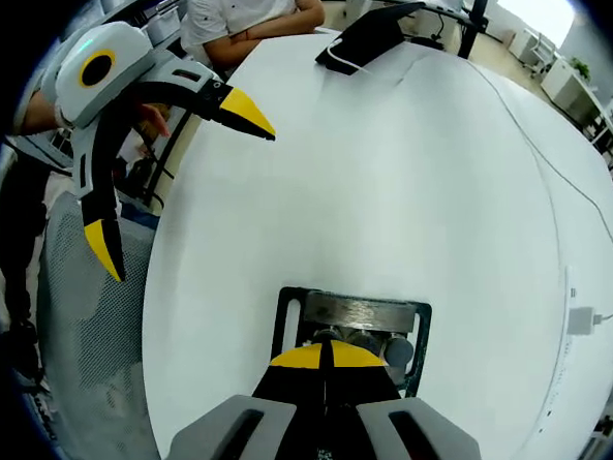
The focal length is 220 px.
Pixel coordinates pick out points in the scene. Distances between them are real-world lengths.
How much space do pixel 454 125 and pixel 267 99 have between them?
0.866 feet

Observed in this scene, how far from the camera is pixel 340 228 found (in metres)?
0.202

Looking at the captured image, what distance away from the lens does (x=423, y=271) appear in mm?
178

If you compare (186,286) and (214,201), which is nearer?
(186,286)

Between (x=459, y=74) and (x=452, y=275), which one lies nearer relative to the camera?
(x=452, y=275)

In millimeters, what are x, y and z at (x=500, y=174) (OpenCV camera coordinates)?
(247, -77, 192)

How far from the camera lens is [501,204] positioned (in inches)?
7.17

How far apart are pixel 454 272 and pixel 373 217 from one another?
0.320ft

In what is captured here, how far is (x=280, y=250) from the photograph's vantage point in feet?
0.669

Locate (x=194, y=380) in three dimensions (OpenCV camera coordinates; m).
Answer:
(-0.127, 0.162, 0.175)

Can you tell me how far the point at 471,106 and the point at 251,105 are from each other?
1.074 feet

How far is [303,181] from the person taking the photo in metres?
0.222

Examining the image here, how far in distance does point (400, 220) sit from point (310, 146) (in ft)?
0.417

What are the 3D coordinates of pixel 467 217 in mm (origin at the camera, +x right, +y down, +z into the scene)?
(169, -15, 185)

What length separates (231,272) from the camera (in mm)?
205

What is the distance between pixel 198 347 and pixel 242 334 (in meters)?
0.058

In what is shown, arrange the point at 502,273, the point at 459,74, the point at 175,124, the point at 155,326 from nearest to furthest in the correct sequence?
the point at 502,273 < the point at 155,326 < the point at 459,74 < the point at 175,124

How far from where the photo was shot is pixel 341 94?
0.258 m

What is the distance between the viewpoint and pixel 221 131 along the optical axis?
268 millimetres

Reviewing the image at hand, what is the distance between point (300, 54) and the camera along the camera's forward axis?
312mm

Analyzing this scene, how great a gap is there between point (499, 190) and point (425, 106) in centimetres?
15.0

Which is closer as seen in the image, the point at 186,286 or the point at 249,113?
the point at 249,113

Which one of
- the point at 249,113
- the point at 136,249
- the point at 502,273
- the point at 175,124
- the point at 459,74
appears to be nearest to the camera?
the point at 249,113
